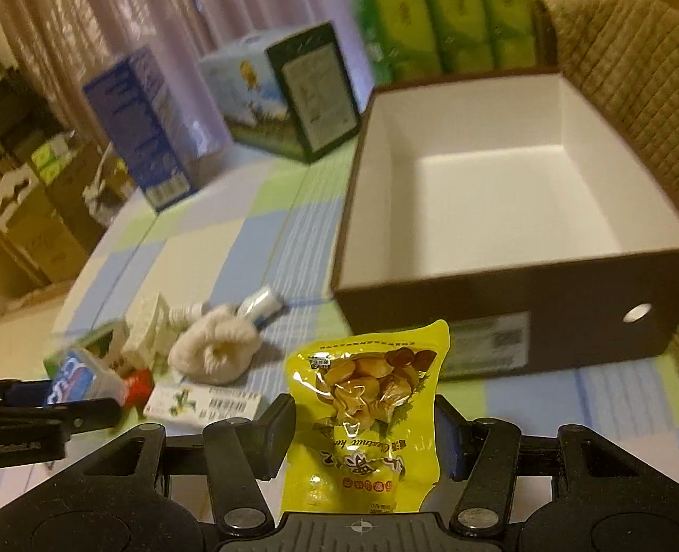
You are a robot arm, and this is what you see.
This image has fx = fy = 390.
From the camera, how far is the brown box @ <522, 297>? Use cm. 21.8 centimeters
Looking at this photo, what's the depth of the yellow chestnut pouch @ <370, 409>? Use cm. 13.9 centimeters
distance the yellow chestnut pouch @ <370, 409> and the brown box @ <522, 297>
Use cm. 13.0 centimeters
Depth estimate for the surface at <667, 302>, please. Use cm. 20.1 centimeters
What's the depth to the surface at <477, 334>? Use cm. 24.8 centimeters
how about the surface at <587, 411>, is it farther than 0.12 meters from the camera yes
